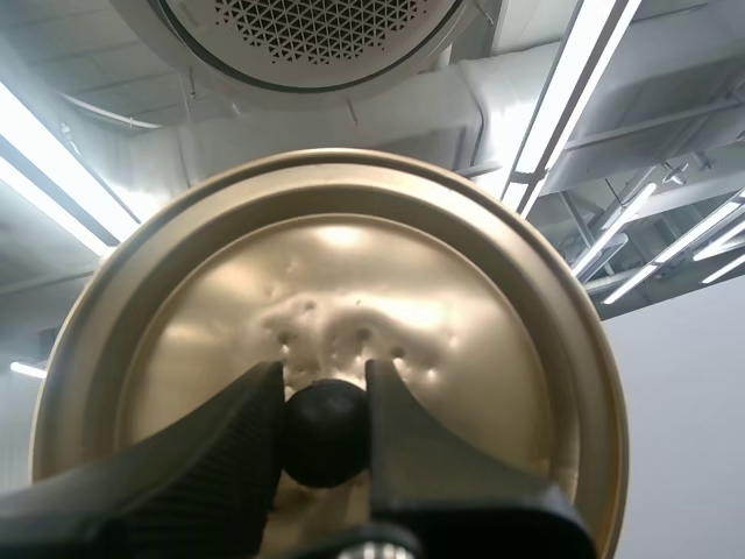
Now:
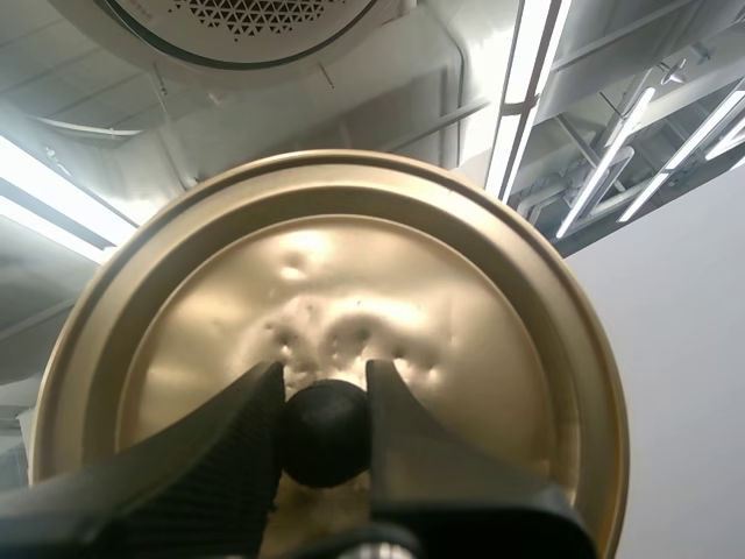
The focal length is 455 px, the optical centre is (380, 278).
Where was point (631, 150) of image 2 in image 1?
[625, 238]
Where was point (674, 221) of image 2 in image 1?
[665, 320]
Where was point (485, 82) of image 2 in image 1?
[500, 147]
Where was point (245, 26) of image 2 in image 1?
[285, 51]
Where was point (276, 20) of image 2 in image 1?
[315, 52]
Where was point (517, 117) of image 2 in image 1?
[524, 185]
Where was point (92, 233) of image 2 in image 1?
[88, 216]
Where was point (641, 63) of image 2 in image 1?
[648, 159]
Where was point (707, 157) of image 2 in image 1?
[694, 258]
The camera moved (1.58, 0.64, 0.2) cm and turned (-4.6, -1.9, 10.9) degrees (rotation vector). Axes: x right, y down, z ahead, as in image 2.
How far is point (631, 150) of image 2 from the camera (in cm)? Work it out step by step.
Match in image 1: (625, 238)
Lens distortion: small
Corrected for the turn = (625, 238) rotated by (4.6, 1.9, -10.9) degrees = (633, 151)
Parallax in x = 633 - 631 = 2 px, too small to triangulate
Depth ~ 437.9 cm
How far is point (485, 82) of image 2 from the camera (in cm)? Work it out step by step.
Match in image 1: (500, 147)
Lens distortion: small
Corrected for the turn = (500, 147) rotated by (4.6, 1.9, -10.9) degrees = (488, 82)
Parallax in x = 488 - 485 = 3 px, too small to triangulate
Depth ~ 226.4 cm
